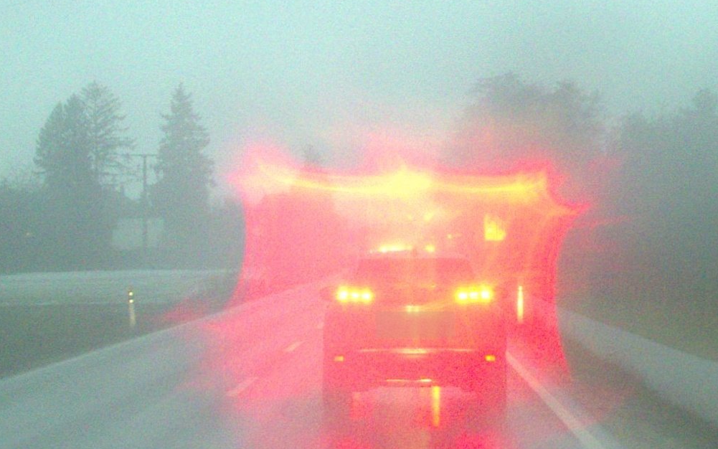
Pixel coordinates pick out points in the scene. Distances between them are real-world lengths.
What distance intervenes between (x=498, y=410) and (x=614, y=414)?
2.30 meters

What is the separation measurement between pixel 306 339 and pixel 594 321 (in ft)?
8.57

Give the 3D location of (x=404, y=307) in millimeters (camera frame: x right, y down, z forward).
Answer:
(413, 740, 22141)

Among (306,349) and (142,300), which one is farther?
(142,300)

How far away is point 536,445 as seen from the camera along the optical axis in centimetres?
2216

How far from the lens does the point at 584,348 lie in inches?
875

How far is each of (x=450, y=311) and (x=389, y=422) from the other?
1.13m

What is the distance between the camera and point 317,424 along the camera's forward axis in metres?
22.2

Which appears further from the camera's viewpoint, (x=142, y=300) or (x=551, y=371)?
(x=142, y=300)

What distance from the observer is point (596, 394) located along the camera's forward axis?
22.3m

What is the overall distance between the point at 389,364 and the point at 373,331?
0.33m

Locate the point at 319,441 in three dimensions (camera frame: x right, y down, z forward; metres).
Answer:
(-0.36, 1.95, 22.15)

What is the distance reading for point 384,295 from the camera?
22241 millimetres

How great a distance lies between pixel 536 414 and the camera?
72.7 feet

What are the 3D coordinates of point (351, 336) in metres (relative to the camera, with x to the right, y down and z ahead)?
(-0.07, 1.00, 22.21)

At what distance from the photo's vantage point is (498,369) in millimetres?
22161

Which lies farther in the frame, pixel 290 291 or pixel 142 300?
pixel 142 300

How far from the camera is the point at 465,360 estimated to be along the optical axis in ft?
72.7

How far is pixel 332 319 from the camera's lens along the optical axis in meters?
22.2

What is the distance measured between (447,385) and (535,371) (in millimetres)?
811

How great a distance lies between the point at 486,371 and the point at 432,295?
842 mm
